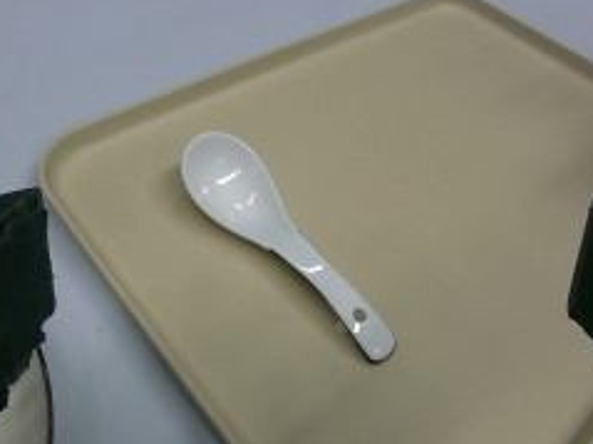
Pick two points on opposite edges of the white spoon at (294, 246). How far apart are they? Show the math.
True size: about 13.5 cm
Opposite edges: (191, 143), (392, 345)
Apparent size = sqrt((392 - 191)^2 + (345 - 143)^2) = 285 px
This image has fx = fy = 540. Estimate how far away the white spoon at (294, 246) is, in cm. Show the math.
Distance from the camera = focal length * true size / apparent size = 540 * 13.5 / 285 = 25.6 cm
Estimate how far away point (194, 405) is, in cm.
21.0
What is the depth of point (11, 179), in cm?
27.3
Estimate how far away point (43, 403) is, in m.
0.182
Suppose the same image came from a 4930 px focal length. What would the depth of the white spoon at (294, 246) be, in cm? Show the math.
Distance from the camera = focal length * true size / apparent size = 4930 * 13.5 / 285 = 233.5 cm
